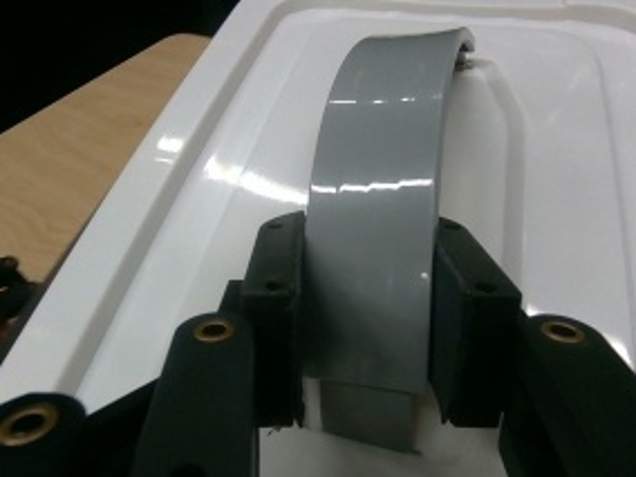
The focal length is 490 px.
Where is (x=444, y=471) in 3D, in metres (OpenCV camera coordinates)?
(0.029, 0.054, 0.113)

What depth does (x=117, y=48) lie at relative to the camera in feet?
3.600

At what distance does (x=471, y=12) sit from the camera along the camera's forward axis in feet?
0.787

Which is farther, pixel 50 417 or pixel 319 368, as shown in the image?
pixel 319 368

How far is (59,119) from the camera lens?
543mm

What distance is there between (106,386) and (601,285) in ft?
0.487

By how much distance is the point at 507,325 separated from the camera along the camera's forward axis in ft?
0.250

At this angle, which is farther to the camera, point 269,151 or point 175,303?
point 269,151

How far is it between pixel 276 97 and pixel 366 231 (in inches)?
5.48

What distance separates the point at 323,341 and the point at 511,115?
0.484ft

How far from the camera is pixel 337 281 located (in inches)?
3.79

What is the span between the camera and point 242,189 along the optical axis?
7.39 inches

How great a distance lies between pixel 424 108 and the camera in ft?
0.367

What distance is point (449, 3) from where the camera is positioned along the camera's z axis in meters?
0.241

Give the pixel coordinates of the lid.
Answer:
(596, 155)

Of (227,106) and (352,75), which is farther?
(227,106)

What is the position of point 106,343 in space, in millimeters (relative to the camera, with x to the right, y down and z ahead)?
(-66, 33, 151)

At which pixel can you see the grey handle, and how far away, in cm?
[386, 155], 10.5 cm

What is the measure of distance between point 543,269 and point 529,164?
0.048 meters
